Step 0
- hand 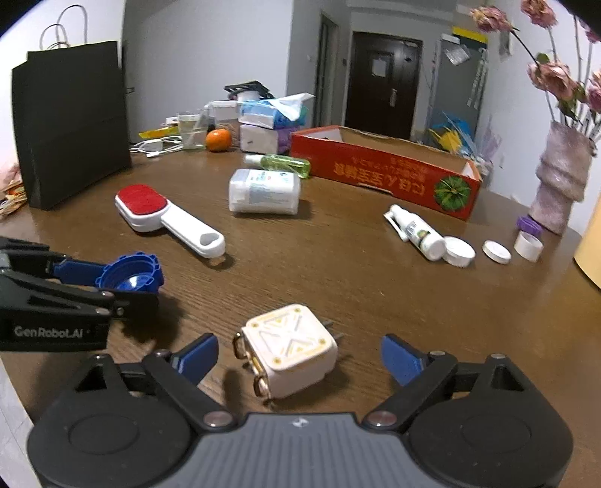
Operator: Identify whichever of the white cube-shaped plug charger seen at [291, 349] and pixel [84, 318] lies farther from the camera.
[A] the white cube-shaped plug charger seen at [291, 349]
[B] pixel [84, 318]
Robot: A
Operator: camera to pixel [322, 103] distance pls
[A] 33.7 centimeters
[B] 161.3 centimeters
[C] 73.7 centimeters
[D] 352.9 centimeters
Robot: D
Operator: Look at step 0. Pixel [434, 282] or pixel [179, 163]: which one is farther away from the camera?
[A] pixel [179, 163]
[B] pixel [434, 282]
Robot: A
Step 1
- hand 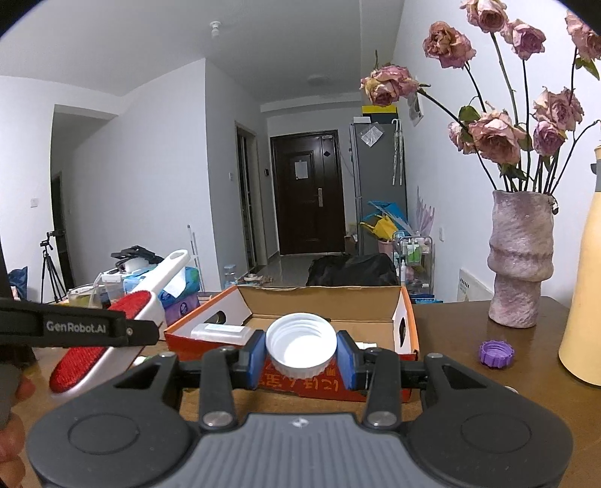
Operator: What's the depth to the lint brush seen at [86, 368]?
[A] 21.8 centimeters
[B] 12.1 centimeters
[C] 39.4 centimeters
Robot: B
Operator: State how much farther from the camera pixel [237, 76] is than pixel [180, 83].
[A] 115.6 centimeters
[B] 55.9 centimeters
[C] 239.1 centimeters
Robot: B
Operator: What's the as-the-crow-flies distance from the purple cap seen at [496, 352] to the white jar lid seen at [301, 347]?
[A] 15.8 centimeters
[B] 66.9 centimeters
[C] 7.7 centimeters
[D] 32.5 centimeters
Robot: D
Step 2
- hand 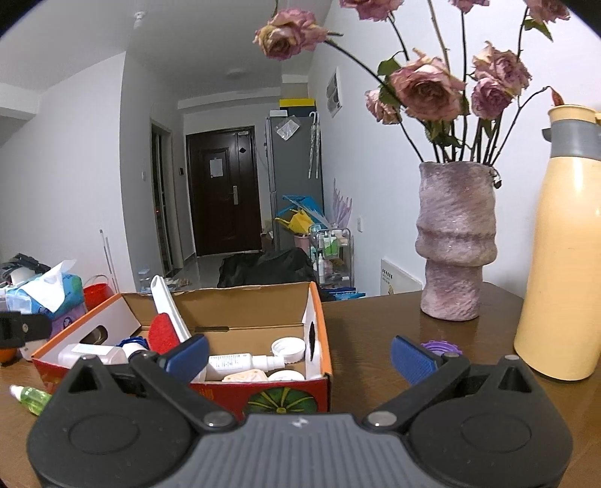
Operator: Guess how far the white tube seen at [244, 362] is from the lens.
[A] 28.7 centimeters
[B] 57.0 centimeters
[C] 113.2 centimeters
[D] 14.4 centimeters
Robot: A
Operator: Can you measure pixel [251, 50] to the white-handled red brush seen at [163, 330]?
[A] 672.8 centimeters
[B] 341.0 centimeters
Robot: B
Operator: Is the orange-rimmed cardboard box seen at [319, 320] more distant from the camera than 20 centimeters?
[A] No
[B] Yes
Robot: B
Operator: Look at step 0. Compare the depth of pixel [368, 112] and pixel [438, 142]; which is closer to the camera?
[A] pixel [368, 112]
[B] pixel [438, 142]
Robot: B
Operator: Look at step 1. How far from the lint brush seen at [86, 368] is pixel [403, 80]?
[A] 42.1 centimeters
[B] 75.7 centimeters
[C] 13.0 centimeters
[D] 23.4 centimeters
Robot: A
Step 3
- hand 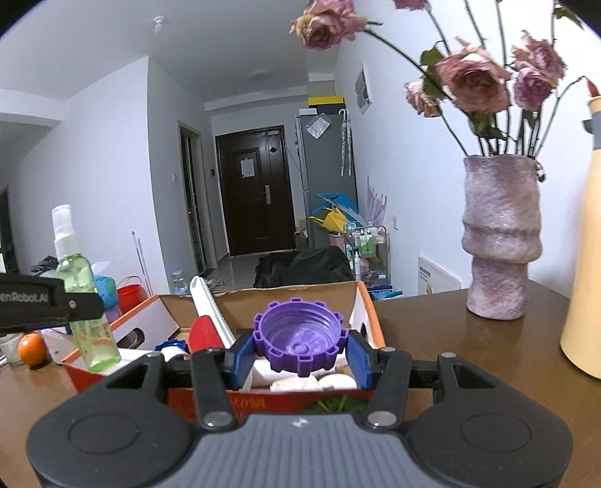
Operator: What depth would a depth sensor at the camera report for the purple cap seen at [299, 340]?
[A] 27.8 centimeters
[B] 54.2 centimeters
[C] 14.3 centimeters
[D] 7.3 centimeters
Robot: C
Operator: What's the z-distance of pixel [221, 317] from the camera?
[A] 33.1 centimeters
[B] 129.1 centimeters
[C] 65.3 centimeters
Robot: A
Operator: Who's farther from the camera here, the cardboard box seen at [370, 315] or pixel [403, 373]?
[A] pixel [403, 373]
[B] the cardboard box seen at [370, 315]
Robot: B
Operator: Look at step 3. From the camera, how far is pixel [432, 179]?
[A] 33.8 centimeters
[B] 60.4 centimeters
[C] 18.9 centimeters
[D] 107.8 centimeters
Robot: D
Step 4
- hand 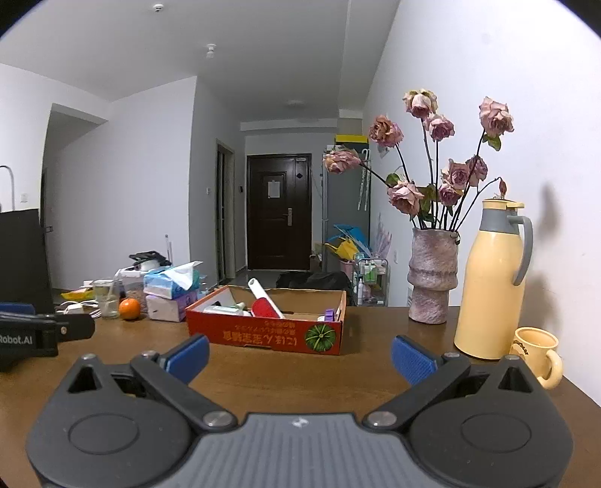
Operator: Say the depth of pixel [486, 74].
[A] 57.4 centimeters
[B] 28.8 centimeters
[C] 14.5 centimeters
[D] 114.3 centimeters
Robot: A
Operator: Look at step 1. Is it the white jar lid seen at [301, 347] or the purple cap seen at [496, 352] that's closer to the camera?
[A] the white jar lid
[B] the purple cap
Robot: A
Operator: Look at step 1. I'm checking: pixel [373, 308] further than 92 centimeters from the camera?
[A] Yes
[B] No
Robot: B
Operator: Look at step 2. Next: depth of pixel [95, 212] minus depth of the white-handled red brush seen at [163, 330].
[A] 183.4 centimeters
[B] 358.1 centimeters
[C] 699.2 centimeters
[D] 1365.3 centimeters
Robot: A
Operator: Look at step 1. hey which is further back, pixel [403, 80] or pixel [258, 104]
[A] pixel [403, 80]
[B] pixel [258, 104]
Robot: B
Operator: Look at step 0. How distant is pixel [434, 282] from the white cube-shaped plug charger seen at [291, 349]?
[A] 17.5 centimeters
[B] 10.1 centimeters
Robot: A
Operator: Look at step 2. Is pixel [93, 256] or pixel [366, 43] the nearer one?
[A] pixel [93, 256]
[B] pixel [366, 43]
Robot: B
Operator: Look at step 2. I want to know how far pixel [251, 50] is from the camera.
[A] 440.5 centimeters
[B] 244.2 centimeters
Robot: B
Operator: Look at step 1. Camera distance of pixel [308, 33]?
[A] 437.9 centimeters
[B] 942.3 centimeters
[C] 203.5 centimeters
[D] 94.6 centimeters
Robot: C
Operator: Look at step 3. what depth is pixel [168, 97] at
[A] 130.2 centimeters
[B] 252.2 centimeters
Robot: B
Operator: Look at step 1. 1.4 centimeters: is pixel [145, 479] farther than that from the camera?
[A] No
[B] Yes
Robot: B
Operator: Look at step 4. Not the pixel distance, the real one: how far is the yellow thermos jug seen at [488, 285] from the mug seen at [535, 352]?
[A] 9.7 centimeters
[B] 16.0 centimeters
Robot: B
